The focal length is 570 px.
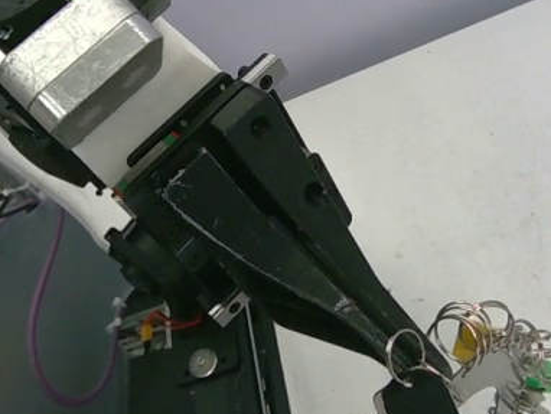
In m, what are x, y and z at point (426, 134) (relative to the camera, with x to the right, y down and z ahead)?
(0.162, -0.078, 0.613)

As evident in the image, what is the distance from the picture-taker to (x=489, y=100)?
0.606 meters

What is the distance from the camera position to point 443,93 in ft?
2.089

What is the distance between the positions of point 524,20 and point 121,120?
2.010 ft

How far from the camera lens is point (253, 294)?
21.6 cm

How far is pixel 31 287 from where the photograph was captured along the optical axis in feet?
2.249

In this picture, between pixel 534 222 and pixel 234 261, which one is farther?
pixel 534 222

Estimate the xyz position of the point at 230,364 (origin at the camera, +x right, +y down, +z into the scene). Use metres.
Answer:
(-0.042, 0.143, 0.529)

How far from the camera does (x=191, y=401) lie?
1.739ft

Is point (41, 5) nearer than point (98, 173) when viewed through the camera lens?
Yes

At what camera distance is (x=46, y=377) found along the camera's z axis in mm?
605

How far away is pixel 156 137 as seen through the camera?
18.3cm

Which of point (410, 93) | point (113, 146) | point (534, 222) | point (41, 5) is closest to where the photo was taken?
point (41, 5)

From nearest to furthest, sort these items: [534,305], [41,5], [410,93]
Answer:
1. [41,5]
2. [534,305]
3. [410,93]

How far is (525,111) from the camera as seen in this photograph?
58.0 centimetres

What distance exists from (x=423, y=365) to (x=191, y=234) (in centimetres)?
8.9

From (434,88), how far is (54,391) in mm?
521

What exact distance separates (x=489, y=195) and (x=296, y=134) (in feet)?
1.314

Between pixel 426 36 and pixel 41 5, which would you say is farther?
pixel 426 36

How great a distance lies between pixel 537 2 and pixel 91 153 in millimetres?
649

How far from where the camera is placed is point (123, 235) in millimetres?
488

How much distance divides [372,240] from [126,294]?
278mm

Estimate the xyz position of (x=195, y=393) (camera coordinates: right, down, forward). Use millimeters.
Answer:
(-74, 171, 533)
